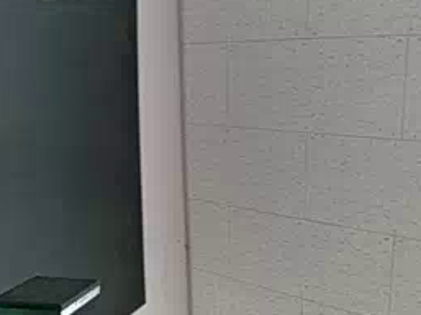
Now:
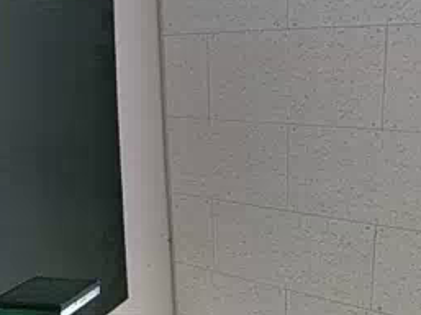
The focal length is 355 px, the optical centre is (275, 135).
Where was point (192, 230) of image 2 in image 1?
[209, 236]
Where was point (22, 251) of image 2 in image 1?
[46, 255]
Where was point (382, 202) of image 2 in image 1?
[401, 213]
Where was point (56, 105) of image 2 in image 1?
[82, 113]
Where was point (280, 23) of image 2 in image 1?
[300, 33]
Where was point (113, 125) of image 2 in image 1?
[135, 132]
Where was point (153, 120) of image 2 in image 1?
[172, 127]
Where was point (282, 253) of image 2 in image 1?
[299, 262]
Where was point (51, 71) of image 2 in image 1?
[78, 80]
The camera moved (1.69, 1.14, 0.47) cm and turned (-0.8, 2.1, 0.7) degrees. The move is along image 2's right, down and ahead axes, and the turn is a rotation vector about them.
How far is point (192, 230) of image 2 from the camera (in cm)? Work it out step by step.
In image 1: (209, 236)
Lens distortion: small
Corrected for the turn = (209, 236) rotated by (0.8, -2.1, -0.7) degrees = (197, 232)
Disparity in x = 197 - 192 = 5 px, too small to triangulate
Depth by eye ≈ 135.9 cm
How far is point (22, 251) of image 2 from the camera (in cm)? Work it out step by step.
In image 1: (46, 255)
Lens distortion: small
Corrected for the turn = (46, 255) rotated by (0.8, -2.1, -0.7) degrees = (30, 255)
Disparity in x = 30 - 22 = 8 px, too small to triangulate
Depth by eye ≈ 84.3 cm
